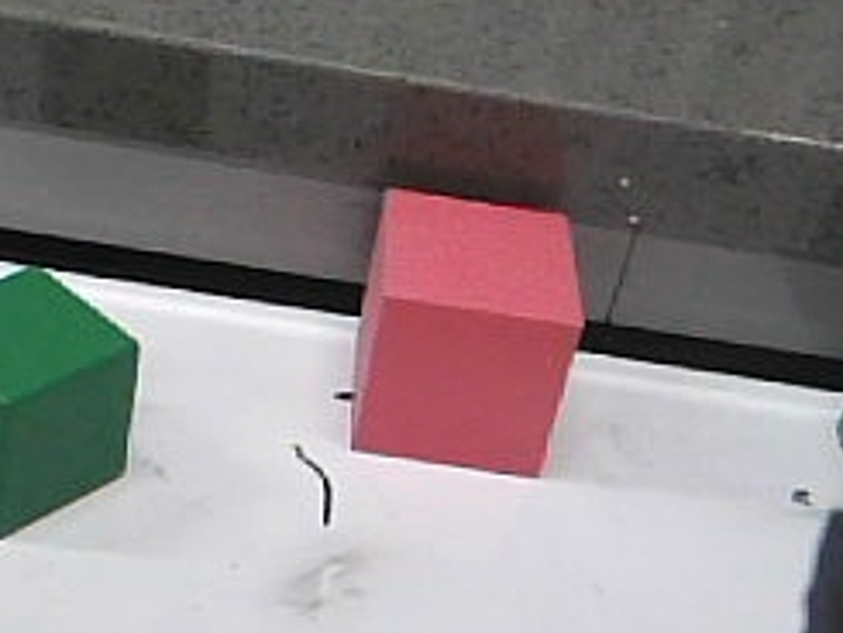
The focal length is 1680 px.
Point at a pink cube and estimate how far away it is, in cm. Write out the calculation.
Location: (469, 321)
Opposite edges: (450, 464), (490, 205)
Span in pixels = √((490 - 450)² + (464 - 205)²) = 262 px
Physical span ≈ 8.1 cm
Distance = focal length × physical span / span in pixels = 1680 × 8.1 / 262 = 51.9 cm
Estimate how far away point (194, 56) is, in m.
0.529
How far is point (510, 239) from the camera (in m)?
0.519
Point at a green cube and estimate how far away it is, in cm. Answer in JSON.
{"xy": [18, 380], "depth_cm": 45.0}
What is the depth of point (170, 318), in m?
0.561
